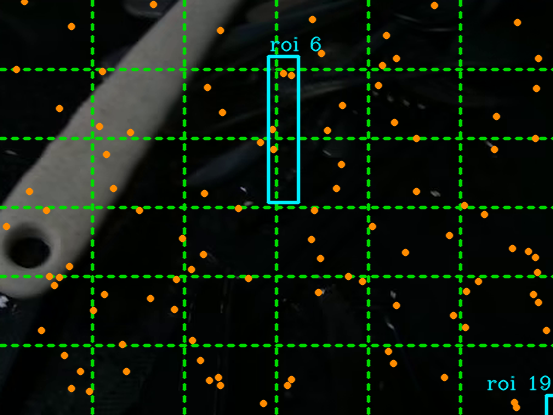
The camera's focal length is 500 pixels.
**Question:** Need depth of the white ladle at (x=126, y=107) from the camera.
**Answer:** 10.6 cm.

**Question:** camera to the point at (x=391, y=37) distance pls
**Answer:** 15.8 cm.

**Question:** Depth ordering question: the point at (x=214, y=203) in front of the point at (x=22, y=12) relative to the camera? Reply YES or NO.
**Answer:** YES.

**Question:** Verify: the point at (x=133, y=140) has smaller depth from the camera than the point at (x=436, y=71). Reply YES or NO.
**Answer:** YES.

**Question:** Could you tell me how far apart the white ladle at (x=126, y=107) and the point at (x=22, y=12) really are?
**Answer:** 11.3 cm.

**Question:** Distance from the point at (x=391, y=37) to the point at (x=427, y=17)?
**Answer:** 1.4 cm.

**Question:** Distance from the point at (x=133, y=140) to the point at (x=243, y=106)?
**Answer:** 4.4 cm.

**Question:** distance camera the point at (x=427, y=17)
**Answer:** 16.0 cm.

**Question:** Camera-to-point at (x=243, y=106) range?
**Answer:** 13.8 cm.

